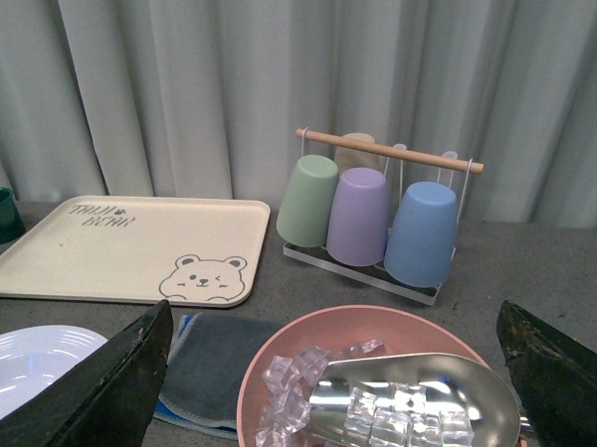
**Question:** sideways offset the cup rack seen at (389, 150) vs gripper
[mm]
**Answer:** right: 111

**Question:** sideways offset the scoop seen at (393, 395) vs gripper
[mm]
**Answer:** right: 66

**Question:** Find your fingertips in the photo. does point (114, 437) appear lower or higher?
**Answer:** lower

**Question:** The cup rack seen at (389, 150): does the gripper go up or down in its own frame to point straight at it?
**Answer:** down

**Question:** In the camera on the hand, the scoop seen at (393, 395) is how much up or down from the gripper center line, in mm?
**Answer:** down: 190

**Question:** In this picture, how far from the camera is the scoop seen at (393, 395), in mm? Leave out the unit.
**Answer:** 293

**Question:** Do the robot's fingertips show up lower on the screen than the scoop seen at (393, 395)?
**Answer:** no

